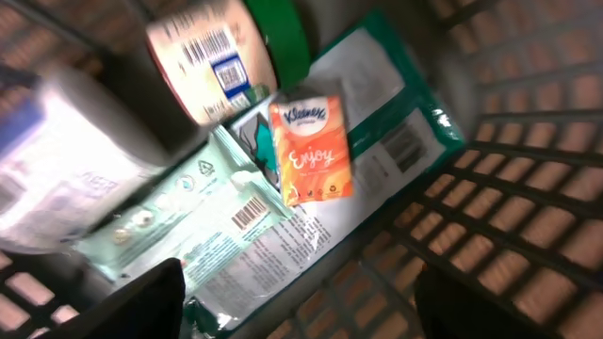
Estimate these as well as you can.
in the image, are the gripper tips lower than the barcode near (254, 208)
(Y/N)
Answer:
Y
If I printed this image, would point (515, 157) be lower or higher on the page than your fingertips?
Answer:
Higher
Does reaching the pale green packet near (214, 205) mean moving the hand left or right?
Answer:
Left
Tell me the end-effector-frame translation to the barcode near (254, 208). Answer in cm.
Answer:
Left: 3.5 centimetres, down: 5.2 centimetres, forward: 11.9 centimetres
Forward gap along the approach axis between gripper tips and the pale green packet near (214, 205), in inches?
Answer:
4.5 inches
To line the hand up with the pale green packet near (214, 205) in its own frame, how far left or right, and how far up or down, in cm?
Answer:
Left: 6.3 centimetres, down: 4.7 centimetres
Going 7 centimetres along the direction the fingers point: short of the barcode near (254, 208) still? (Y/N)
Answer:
Y
